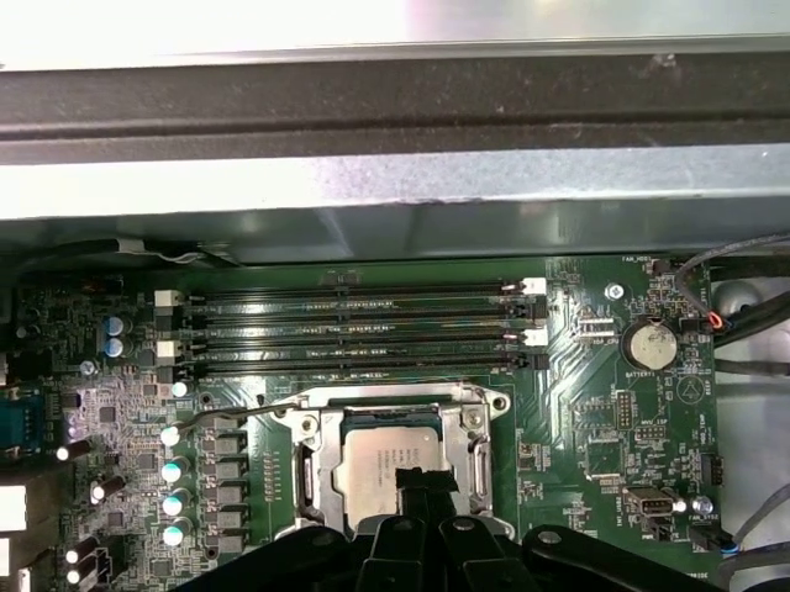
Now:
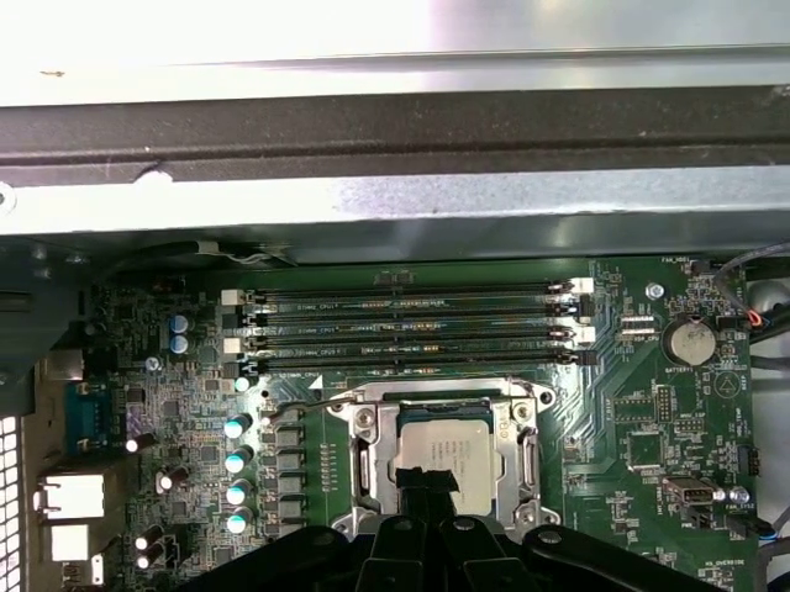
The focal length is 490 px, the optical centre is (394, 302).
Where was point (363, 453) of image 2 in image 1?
[307, 461]
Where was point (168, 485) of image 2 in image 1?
[101, 495]
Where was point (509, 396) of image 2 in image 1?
[460, 402]
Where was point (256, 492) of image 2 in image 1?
[196, 502]
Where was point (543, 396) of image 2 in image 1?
[497, 402]
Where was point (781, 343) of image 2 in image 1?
[749, 346]
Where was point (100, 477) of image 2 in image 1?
[22, 488]
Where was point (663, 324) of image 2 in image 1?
[623, 327]
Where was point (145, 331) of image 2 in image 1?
[80, 333]
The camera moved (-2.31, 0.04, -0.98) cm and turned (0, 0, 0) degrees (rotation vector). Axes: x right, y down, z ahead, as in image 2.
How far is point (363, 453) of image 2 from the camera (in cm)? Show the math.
In image 1: (307, 461)
Lens distortion: small
Without the rotation = (307, 461) rotated by (0, 0, 0) degrees = (307, 461)
Parallax in x = 307 - 363 = -56 px
Pixels from centre = 307 - 394 = -87 px
Depth = (focal length * move right - pixels from centre * move ahead) / parallax = (490 * (-2.31) - (-87) * (-0.98)) / (-56) = (-1131.9 - 85.26) / (-56) = -1217.16 / (-56) = 21.7 cm
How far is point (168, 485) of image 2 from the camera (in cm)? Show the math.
In image 1: (101, 495)
Lens distortion: small
Without the rotation = (101, 495) rotated by (0, 0, 0) degrees = (101, 495)
Parallax in x = 101 - 168 = -67 px
Pixels from centre = 101 - 394 = -293 px
Depth = (focal length * move right - pixels from centre * move ahead) / parallax = (490 * (-2.31) - (-293) * (-0.98)) / (-67) = (-1131.9 - 287.14) / (-67) = -1419.04 / (-67) = 21.2 cm
